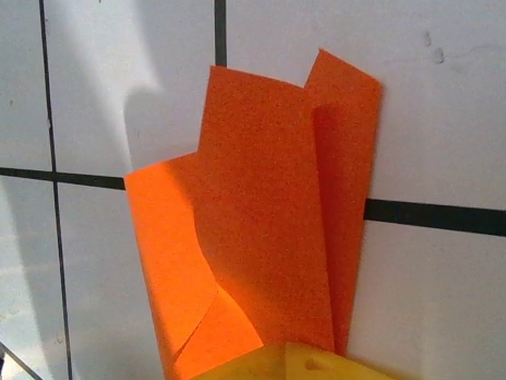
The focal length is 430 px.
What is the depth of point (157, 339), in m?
0.13
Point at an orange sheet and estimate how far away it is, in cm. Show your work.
Location: (248, 223)
Endpoints: (241, 72), (290, 340)
Apparent size = sqrt((290 - 241)^2 + (340 - 72)^2) = 272 px
Real size: about 5.6 cm
Distance from the camera = focal length * real size / apparent size = 430 * 5.6 / 272 = 8.9 cm
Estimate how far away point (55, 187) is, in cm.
17.0
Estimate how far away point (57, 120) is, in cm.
16.2
